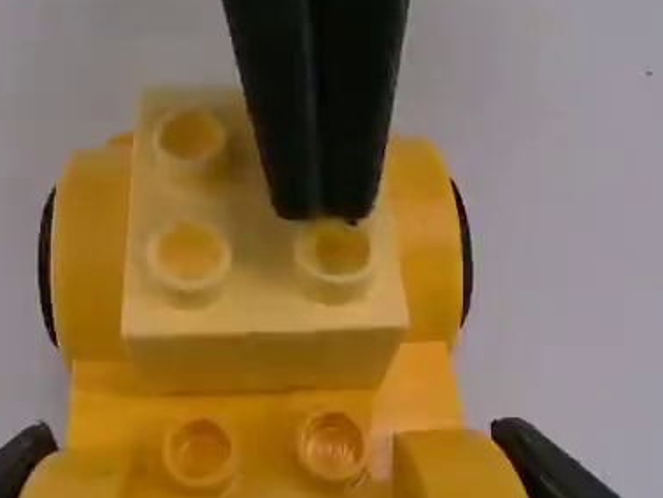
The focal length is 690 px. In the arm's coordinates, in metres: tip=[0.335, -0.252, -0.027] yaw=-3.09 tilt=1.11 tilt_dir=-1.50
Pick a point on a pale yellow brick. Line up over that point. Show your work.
Pale yellow brick: at (270, 353)
Spot straight below the gripper: (278, 460)
Error right in the picture ≈ 0.000 m
Error up in the picture ≈ 0.005 m
Picture right, in the arm's axes = (cos(yaw), sin(yaw)) = (cos(-3.09), sin(-3.09)) = (-0.999, -0.052)
Picture up, in the arm's axes = (-sin(yaw), cos(yaw)) = (0.052, -0.999)
Move = error right × picture right + error up × picture up = 0.000 × (-0.999, -0.052) + 0.005 × (0.052, -0.999) = (0.000, -0.005) m
New position = tip + move = (0.335, -0.252) + (0.000, -0.005) = (0.335, -0.257) m
Length of the move = √(0.000² + (-0.005)²) = 0.005 m
Lined up already (within 0.02 m)? 0.005 < 0.02, so yes
